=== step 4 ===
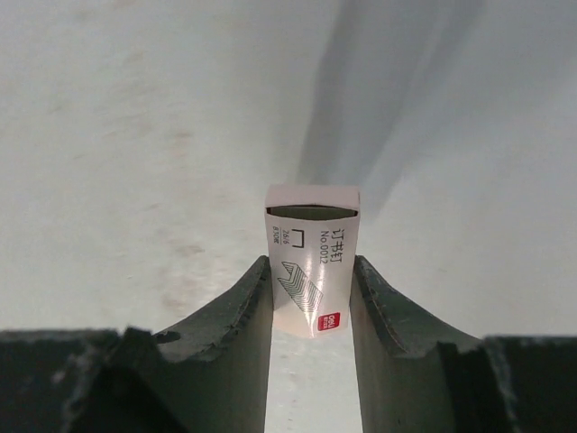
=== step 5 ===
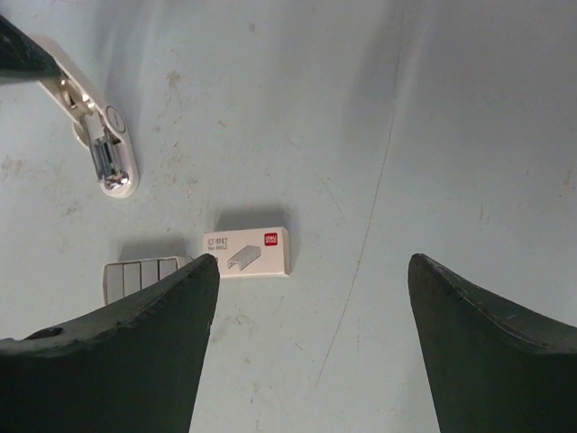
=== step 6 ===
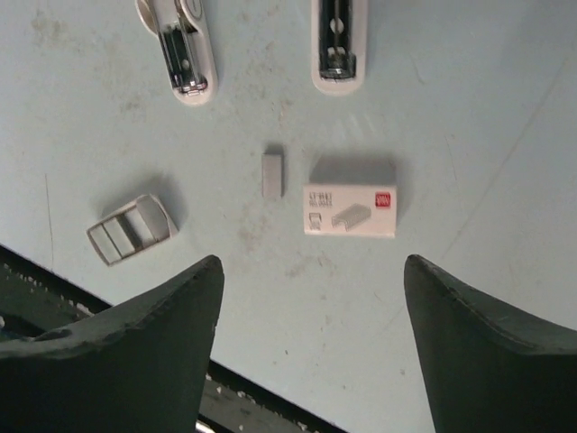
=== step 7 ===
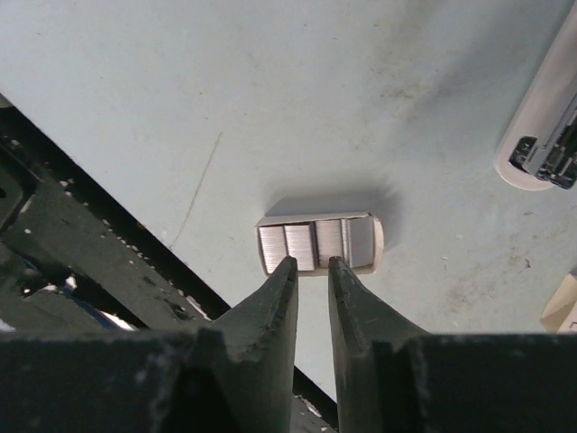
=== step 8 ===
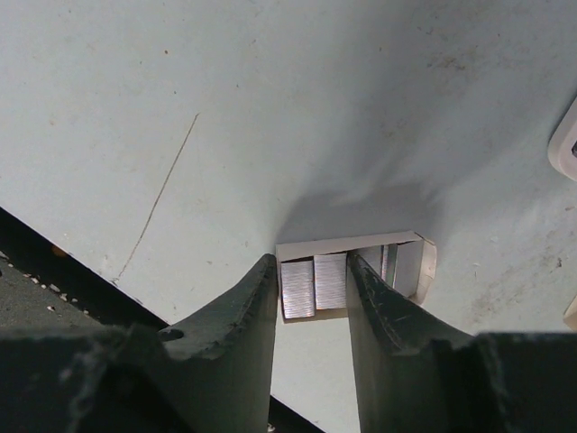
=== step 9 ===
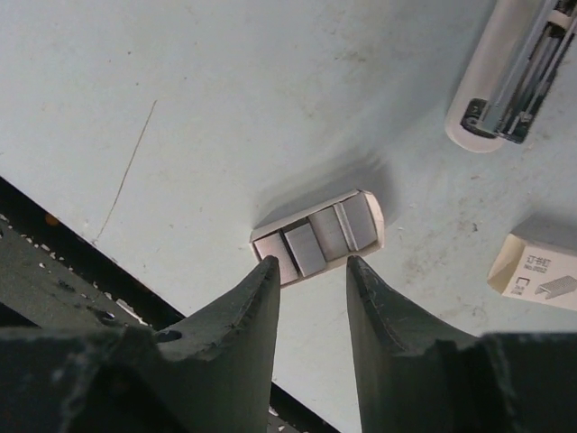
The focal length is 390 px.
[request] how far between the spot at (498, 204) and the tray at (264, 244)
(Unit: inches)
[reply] 5
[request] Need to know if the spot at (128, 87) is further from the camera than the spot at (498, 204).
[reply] Nope.
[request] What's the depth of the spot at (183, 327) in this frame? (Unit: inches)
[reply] 3
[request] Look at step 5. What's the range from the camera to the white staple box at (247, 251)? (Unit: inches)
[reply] 10
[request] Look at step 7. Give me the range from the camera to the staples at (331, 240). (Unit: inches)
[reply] 7
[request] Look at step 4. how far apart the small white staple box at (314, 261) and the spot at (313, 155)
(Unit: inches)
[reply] 2
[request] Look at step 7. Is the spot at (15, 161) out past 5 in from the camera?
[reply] Yep.
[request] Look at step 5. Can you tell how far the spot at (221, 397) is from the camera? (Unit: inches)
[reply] 10
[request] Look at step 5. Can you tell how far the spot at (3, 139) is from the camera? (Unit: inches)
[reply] 13
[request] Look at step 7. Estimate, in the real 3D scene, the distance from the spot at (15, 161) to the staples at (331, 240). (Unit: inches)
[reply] 7
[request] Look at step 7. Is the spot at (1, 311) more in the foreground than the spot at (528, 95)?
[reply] Nope.
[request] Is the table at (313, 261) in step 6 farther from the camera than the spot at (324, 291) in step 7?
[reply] Yep.
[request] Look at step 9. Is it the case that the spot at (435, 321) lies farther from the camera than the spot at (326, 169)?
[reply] Nope.
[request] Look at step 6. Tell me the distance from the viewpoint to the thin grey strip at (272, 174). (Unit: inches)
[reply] 9
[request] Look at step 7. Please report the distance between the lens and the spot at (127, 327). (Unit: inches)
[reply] 10
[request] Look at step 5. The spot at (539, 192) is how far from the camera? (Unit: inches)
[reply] 9
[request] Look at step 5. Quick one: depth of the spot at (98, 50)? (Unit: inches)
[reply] 13
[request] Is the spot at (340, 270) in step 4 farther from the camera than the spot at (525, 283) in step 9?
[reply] Nope.
